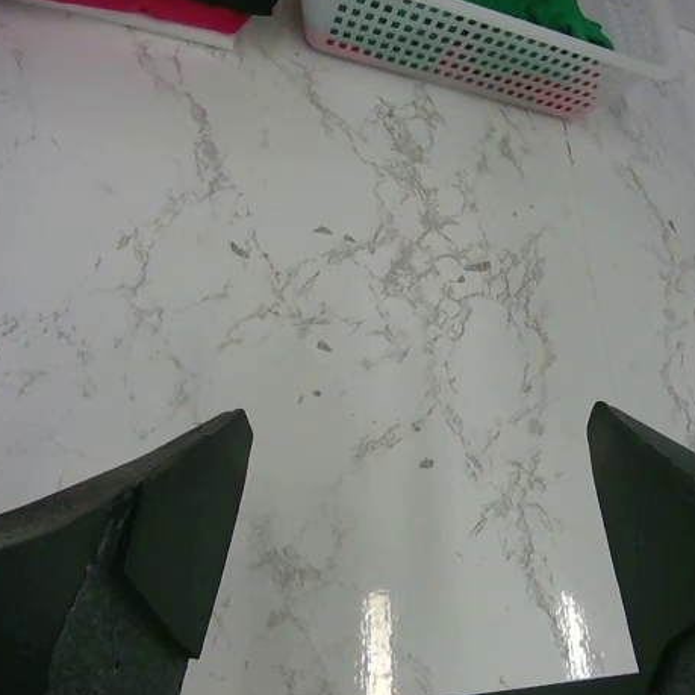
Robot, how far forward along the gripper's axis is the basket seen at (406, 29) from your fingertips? 402 mm.
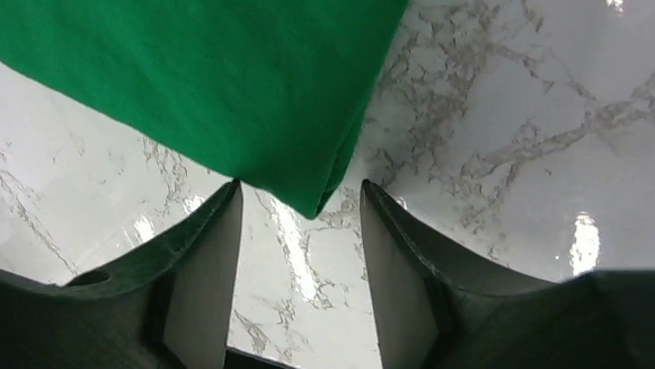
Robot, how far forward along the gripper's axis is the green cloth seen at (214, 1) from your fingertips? 20 mm.
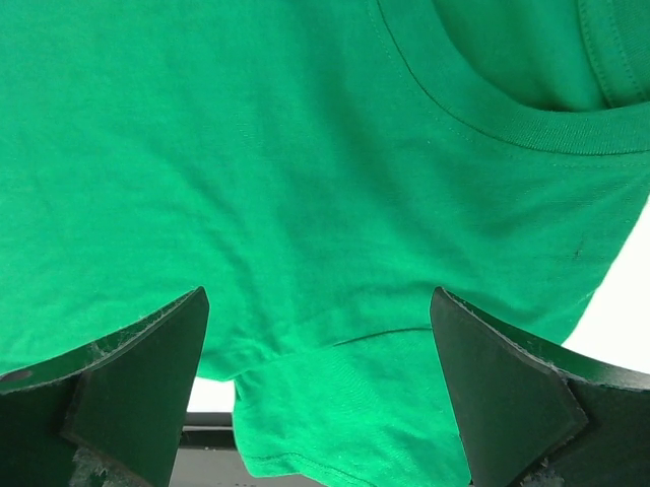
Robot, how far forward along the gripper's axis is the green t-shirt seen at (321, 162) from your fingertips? 64 mm.
